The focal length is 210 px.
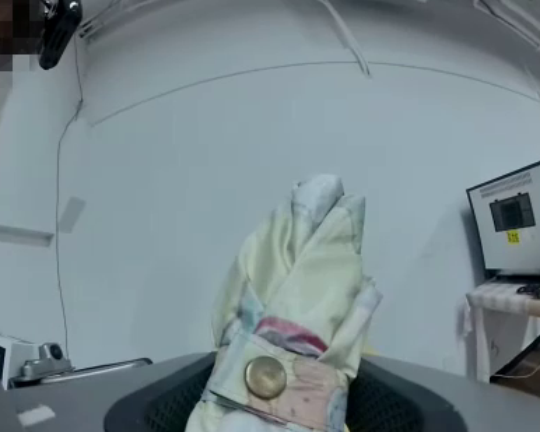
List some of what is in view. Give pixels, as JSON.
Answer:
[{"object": "folded pale-yellow umbrella", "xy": [287, 372]}]

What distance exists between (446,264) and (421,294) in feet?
0.698

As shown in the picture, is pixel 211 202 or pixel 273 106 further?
pixel 273 106

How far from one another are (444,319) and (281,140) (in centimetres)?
119.0

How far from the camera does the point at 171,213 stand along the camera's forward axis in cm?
91.7

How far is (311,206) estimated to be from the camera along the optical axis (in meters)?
0.114

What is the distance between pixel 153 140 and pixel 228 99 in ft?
1.413

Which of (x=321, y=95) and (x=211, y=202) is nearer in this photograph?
(x=211, y=202)

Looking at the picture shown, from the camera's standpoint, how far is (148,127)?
3.344ft

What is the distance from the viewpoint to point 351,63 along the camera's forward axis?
3.586 feet

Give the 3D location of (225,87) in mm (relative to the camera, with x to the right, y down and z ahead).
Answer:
(-234, -688, 1057)

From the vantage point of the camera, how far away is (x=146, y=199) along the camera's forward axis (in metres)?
0.935

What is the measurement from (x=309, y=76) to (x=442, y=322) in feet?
4.790

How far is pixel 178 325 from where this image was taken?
2.644 ft

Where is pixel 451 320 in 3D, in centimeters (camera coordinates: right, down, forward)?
(92.1, 49.9, 76.8)

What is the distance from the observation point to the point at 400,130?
99.2 centimetres

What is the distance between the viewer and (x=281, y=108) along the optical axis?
1.020 meters
